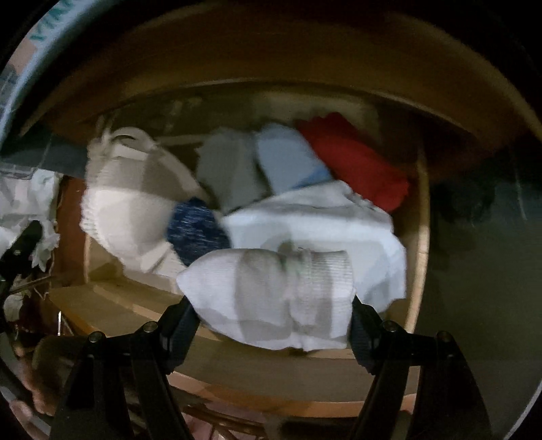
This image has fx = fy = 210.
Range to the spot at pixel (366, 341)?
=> 6.6 cm
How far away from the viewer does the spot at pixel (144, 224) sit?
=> 20.6 cm
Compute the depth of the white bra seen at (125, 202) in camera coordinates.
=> 18.7 cm
